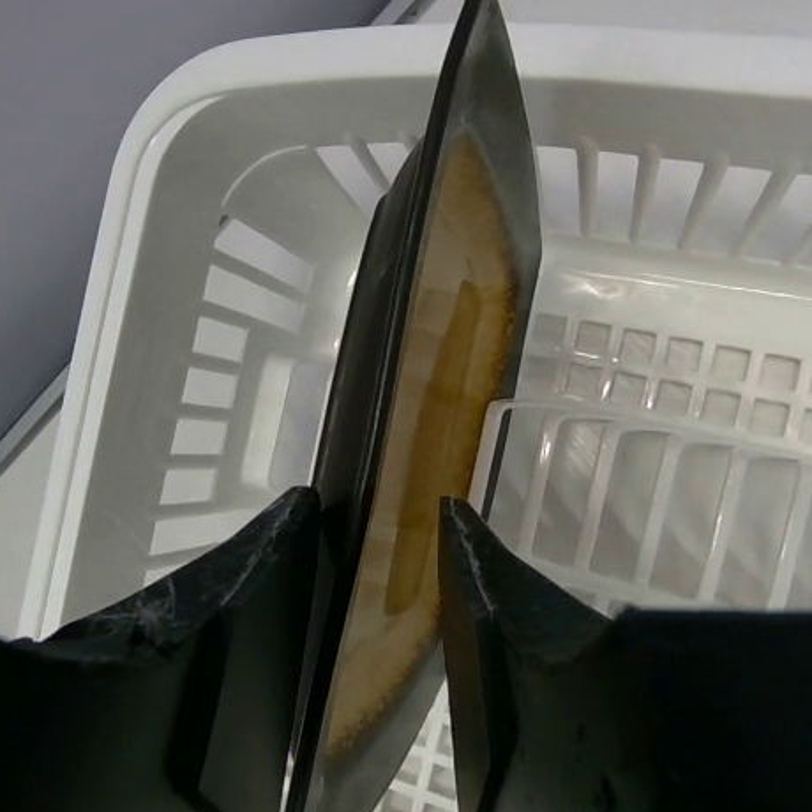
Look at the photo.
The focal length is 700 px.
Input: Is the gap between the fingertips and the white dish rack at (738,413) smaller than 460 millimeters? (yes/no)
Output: Yes
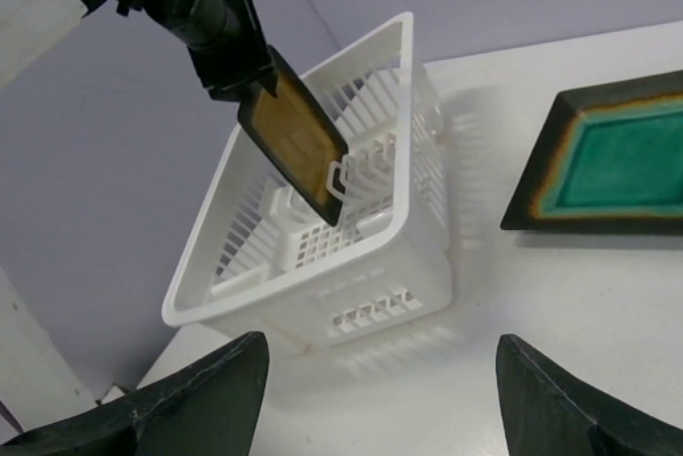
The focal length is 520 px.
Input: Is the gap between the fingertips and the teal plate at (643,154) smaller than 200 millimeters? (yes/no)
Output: No
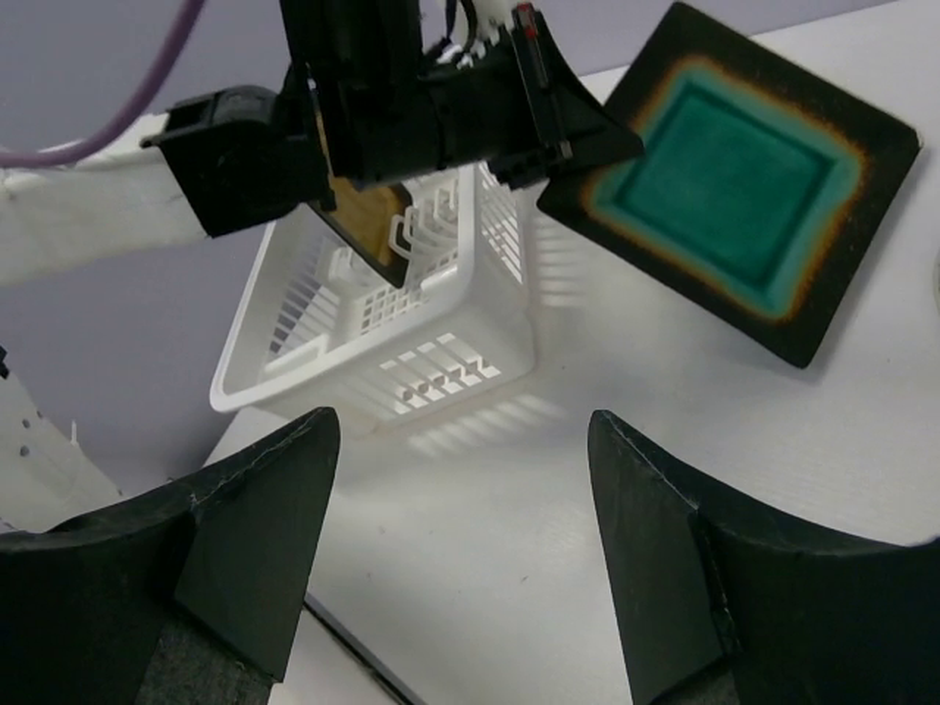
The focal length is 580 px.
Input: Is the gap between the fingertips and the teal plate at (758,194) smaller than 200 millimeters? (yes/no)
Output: No
